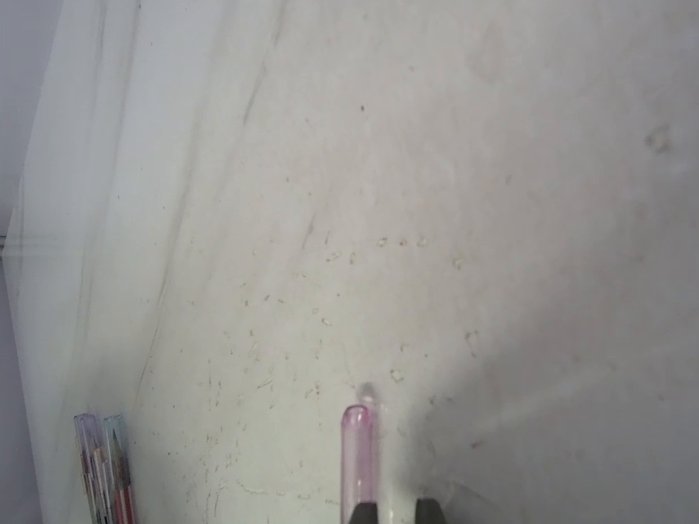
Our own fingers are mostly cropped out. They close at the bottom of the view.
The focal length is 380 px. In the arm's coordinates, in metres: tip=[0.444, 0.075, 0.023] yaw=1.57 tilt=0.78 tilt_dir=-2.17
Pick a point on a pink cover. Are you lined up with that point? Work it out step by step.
Pink cover: pixel (355, 456)
Where the gripper would land if lowered straight down: (416, 506)
Offset right in the image ≈ -0.015 m
Offset up in the image ≈ 0.011 m
Image right, in the arm's axes = (cos(yaw), sin(yaw)) = (cos(1.57), sin(1.57)) = (0.001, 1.000)
Image up, in the arm's axes = (-sin(yaw), cos(yaw)) = (-1.000, 0.001)
Move = offset right × image right + offset up × image up = -0.015 × (0.001, 1.000) + 0.011 × (-1.000, 0.001) = (-0.011, -0.015) m
New position = tip + move = (0.444, 0.075) + (-0.011, -0.015) = (0.433, 0.060) m
Length of the move = √((-0.011)² + (-0.015)²) = 0.019 m
Lined up (within 0.02 m)? 0.019 < 0.02, so yes
